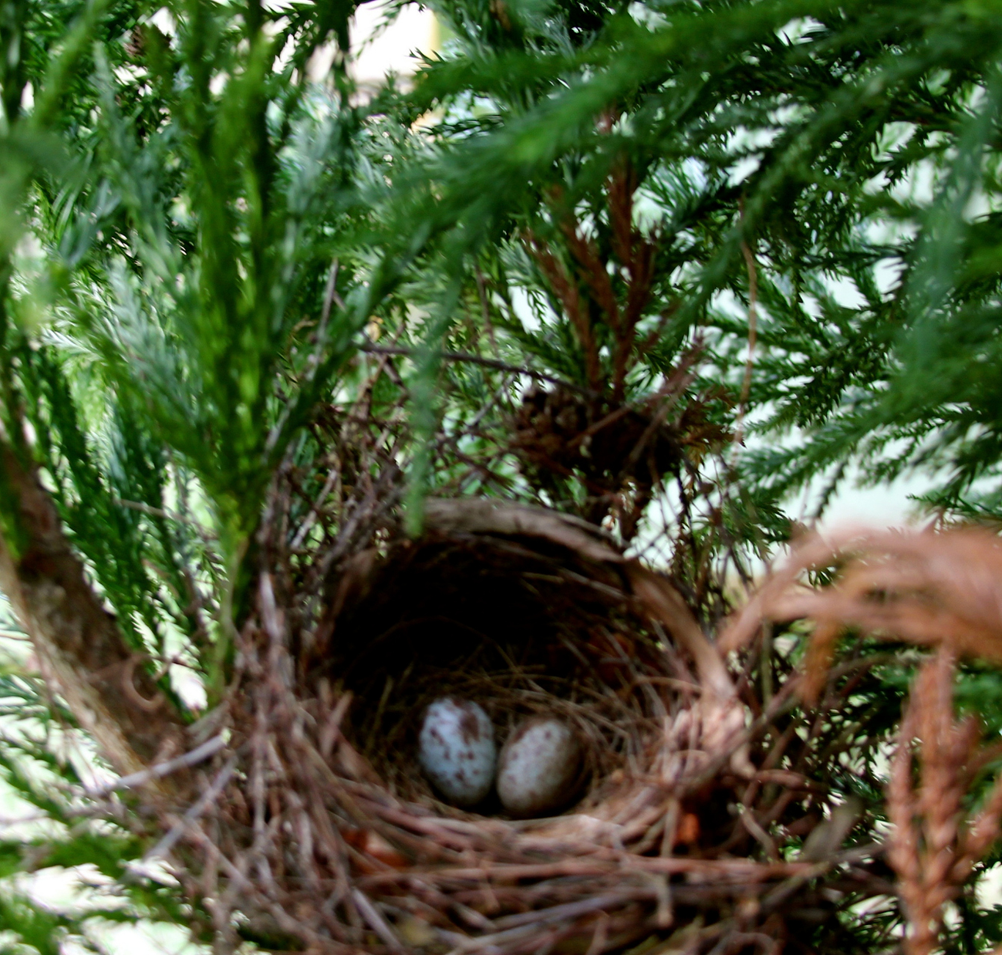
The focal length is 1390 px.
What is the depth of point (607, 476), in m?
0.32
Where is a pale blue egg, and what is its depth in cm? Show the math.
Position in the image: (458, 750)
Edges: (447, 697), (468, 805)
Span in pixels = sqrt((468 - 447)^2 + (805 - 697)^2) = 110 px
True span: about 2.8 cm
Depth = focal length * true span / span in pixels = 1390 * 2.8 / 110 = 35.4 cm
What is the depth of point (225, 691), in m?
0.28
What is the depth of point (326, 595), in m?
0.31
